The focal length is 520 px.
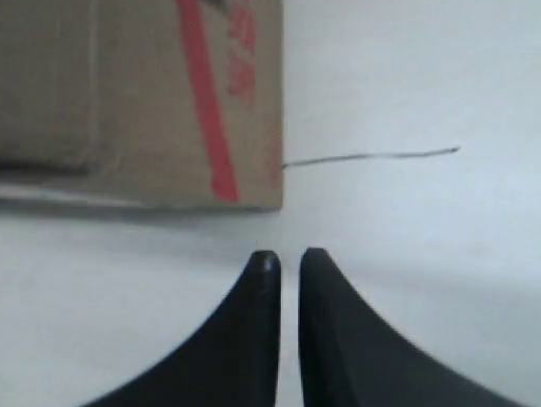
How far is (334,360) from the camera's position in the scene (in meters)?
0.07

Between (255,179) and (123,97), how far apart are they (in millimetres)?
119

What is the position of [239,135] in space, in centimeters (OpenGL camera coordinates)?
(-1.6, 3.4, -25.9)

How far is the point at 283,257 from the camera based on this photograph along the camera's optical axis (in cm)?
33.2

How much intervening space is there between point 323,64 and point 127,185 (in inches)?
7.65

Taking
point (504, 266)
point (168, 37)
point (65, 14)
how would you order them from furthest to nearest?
point (504, 266) > point (168, 37) > point (65, 14)

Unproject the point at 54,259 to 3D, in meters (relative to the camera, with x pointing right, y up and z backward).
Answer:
(-0.164, -0.042, -0.400)

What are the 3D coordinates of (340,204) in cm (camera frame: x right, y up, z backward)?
(4.3, 0.0, -32.0)

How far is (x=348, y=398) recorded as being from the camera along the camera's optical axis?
0.201 feet

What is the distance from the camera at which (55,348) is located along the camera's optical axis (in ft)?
1.29

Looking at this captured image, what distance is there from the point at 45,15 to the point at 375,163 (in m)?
0.21

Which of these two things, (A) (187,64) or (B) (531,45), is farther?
(B) (531,45)

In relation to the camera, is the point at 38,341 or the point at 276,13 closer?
the point at 276,13

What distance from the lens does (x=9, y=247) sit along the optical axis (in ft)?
1.37

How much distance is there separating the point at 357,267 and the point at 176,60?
171 mm

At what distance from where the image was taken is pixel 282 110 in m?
0.32

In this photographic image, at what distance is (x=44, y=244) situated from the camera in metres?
0.41

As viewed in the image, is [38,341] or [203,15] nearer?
[203,15]

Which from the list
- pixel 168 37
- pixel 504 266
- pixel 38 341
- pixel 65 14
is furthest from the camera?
pixel 38 341

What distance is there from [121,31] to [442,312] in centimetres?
22.3

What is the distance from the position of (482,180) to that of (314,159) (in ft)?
0.33

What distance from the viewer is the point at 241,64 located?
0.855 ft

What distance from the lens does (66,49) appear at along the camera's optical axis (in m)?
0.15
